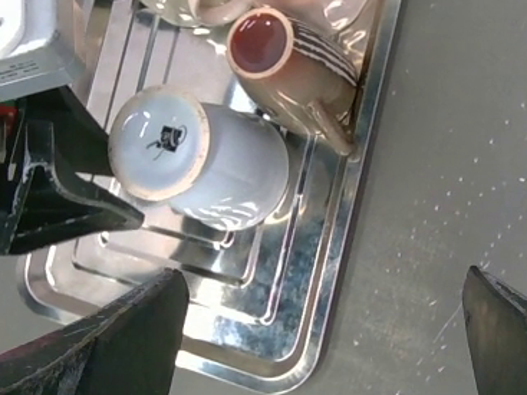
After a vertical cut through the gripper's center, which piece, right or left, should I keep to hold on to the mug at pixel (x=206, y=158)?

left

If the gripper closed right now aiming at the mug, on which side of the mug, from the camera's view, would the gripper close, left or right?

right

